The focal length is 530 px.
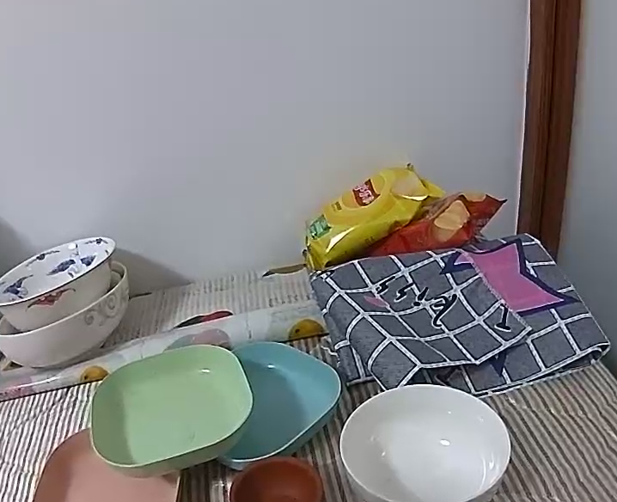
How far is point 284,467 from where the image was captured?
0.384 meters

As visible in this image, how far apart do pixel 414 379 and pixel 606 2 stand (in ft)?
1.742

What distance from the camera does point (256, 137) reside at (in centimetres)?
69.1

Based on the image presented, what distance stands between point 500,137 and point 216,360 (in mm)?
519

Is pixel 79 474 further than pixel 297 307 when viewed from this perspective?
No

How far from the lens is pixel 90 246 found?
0.678m

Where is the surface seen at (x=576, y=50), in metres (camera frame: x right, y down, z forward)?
(0.342, -0.296, 0.628)

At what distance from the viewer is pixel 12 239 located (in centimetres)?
67.6

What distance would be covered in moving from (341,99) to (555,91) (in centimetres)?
29.6

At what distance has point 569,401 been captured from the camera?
1.441 feet

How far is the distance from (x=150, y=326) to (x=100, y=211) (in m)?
0.177

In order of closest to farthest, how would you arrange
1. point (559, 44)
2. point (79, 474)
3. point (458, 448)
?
point (458, 448)
point (79, 474)
point (559, 44)

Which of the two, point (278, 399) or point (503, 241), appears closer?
point (278, 399)

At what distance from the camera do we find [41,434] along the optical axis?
0.489 meters

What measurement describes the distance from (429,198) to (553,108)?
0.818 ft

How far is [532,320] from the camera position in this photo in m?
0.504

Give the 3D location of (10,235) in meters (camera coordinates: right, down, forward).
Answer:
(-0.427, -0.046, 0.673)

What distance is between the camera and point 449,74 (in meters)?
0.691

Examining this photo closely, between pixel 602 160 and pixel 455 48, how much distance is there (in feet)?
0.818

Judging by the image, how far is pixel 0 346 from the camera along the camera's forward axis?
1.762ft

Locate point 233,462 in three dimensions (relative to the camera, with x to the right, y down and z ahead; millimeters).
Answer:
(-65, 165, 399)

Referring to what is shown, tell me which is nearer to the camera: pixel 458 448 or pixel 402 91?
pixel 458 448

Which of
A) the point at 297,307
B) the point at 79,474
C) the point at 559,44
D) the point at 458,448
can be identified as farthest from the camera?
the point at 559,44
